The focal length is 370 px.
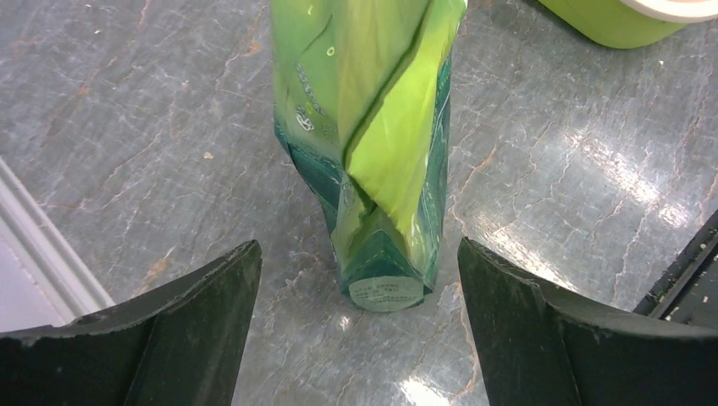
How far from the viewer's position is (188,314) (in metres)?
0.09

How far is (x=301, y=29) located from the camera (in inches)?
6.28

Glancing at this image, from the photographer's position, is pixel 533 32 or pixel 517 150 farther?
pixel 533 32

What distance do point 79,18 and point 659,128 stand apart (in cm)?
61.9

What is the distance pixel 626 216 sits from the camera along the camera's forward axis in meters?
0.33

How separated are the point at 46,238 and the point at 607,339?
1.457 feet

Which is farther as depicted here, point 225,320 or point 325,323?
point 325,323

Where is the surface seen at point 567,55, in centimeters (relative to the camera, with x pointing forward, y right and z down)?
(37.5, 21.0, -15.4)

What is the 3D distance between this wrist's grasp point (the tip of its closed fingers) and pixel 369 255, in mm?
40

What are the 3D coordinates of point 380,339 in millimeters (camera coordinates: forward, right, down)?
(314, 14, 117)

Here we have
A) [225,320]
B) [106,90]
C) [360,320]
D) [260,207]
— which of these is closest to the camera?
[225,320]

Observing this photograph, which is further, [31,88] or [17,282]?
[31,88]

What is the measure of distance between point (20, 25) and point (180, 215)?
29.5 centimetres

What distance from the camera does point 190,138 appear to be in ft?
1.19

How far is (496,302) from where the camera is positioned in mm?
110

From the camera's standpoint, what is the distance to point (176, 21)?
0.40 metres

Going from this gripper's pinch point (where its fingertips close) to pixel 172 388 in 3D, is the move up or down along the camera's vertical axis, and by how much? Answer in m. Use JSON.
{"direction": "down", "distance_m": 0.022}

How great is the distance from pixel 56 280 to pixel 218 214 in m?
0.16

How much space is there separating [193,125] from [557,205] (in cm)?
36.1

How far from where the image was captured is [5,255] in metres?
0.34

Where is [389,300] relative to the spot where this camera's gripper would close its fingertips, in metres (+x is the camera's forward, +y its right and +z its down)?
(0.104, 0.019, 0.048)

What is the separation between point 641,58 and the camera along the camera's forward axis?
37.2 centimetres

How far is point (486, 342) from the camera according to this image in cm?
12.0

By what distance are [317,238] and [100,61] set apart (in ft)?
1.00

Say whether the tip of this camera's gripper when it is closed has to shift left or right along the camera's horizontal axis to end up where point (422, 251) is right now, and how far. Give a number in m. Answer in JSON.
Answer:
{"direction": "right", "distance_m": 0.026}

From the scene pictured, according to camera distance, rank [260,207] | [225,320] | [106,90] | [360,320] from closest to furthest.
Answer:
[225,320]
[360,320]
[260,207]
[106,90]

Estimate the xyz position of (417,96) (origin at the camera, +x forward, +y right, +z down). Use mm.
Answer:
(96, 14, -28)
